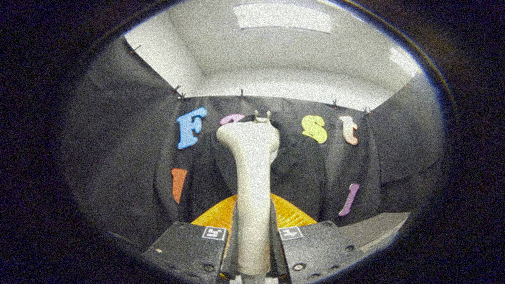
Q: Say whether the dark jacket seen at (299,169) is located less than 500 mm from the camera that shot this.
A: Yes.
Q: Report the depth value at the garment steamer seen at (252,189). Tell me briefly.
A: Looks like 109 mm.
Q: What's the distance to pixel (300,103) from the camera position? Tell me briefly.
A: Around 940 mm.
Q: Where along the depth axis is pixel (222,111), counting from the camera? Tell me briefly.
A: Roughly 957 mm.
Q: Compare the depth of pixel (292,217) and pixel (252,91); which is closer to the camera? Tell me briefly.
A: Pixel (292,217).
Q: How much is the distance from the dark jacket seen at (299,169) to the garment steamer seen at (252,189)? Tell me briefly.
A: Around 257 mm.
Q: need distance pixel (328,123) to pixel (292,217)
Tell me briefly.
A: About 969 mm, straight-line.
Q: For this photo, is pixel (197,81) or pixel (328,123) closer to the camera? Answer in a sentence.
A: The closer one is pixel (328,123).
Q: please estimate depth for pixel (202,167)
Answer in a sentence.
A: It's about 343 mm away.
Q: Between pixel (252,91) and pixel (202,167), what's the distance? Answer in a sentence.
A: I'd say 1465 mm.
